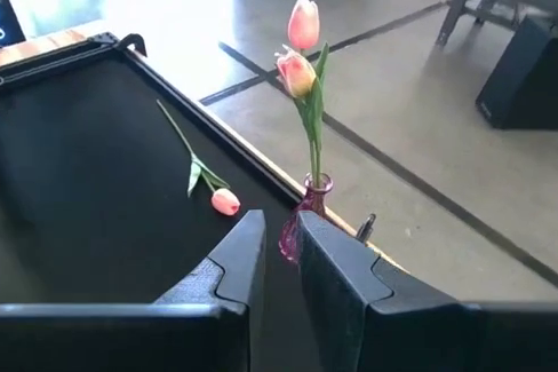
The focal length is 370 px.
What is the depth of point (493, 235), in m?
1.60
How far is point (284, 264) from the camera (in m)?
0.53
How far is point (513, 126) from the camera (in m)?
2.07
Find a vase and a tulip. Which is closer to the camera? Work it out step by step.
Vase: at (312, 203), depth ≈ 46.7 cm
Tulip: at (304, 16), depth ≈ 37.5 cm
Compare the depths: 37.5 < 46.7
Answer: tulip
